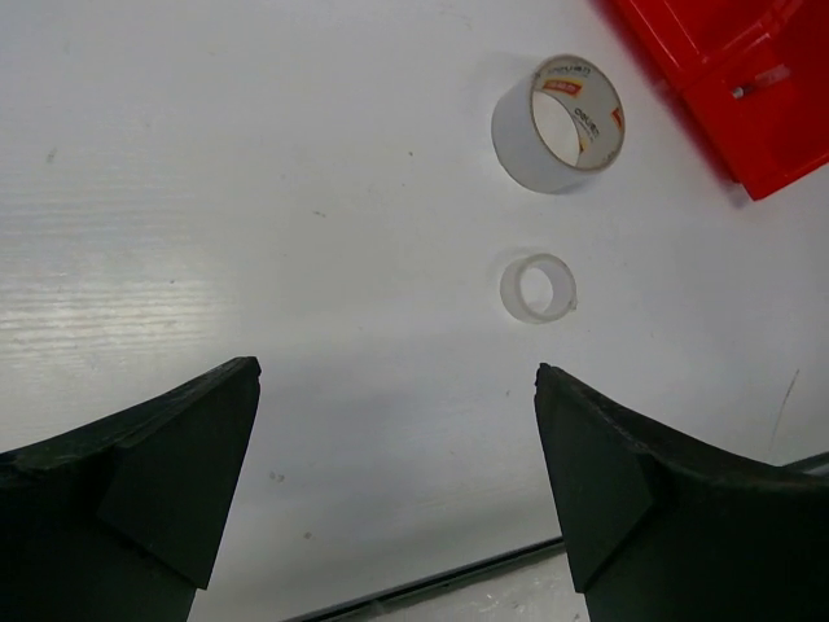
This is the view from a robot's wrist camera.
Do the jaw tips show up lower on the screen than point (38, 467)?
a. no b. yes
a
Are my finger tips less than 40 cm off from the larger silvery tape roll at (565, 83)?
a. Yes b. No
a
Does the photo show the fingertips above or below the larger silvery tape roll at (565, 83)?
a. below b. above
a
